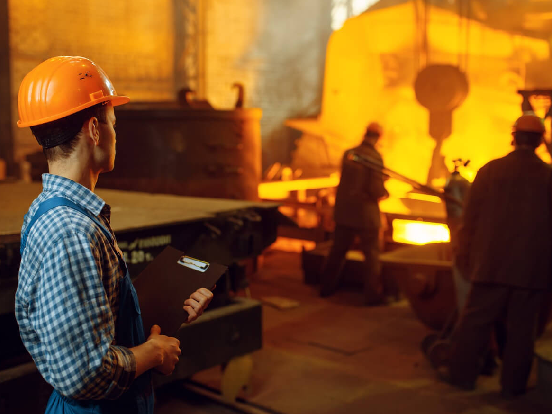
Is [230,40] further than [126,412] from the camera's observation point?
Yes

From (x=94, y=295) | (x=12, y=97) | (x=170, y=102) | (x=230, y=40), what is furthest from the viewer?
(x=230, y=40)

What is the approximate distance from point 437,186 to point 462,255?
412cm

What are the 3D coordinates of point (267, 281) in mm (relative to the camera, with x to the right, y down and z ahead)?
(-96, 880, 7606)

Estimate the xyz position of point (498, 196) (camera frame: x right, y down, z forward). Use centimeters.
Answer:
(144, -7, 417)

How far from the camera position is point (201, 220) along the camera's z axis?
134 inches

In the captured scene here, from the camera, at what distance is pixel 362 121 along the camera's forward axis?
13314mm

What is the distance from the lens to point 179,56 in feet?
45.9

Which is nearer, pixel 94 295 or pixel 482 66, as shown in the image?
pixel 94 295

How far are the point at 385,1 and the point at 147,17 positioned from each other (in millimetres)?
5103

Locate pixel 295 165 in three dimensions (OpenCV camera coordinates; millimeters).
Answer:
(459, -959, 14816)

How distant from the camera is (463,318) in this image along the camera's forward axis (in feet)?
14.1

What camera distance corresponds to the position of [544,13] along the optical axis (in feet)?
29.4

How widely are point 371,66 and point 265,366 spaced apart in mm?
9376

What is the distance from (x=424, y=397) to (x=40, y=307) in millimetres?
3391

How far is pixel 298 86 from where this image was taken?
1681 centimetres

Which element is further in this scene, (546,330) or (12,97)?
(12,97)

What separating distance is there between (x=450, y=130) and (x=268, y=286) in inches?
116

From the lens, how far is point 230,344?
12.1 ft

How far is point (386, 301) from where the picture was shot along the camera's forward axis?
22.0ft

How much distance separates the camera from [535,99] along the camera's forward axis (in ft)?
28.2

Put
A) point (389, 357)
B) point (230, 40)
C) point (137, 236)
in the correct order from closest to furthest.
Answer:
point (137, 236) < point (389, 357) < point (230, 40)

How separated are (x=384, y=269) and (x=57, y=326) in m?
5.75
